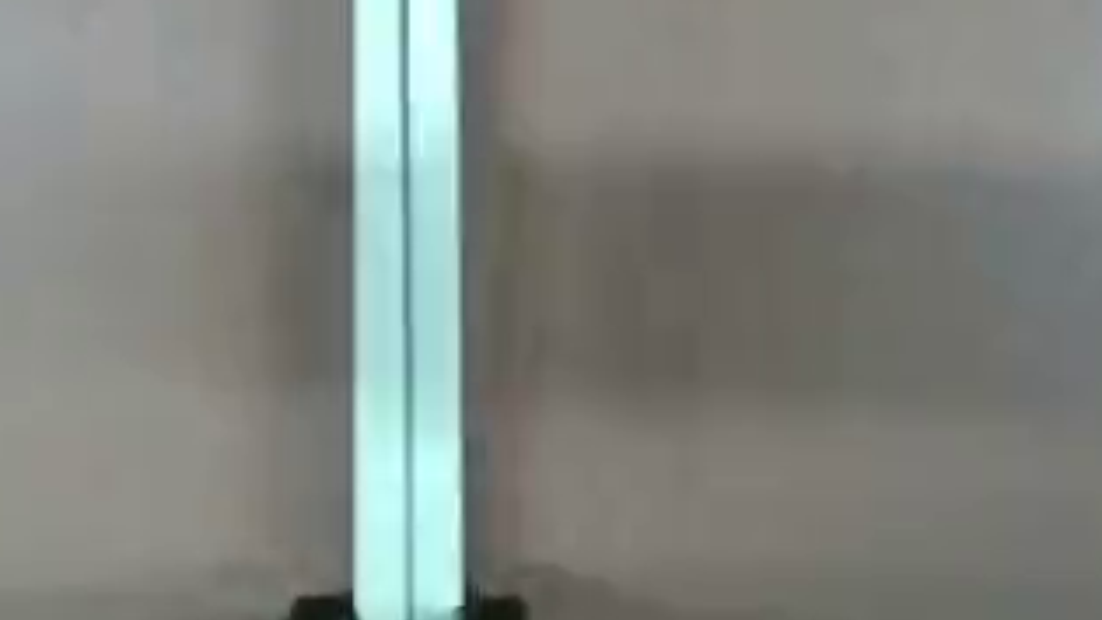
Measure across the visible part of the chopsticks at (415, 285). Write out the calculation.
Real size ≈ 1.2 cm
Edge pixels: (353, 285), (462, 285)
Size in pixels = 462 - 353 = 109 px
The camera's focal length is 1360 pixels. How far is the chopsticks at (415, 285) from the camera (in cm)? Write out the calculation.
Distance = focal length · real size / size in pixels = 1360 · 1.2 / 109 = 15.0 cm
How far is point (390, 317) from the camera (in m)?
0.154
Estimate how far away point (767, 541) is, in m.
0.175
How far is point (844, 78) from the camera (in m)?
0.172
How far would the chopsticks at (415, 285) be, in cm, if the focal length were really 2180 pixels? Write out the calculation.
Distance = focal length · real size / size in pixels = 2180 · 1.2 / 109 = 24.0 cm
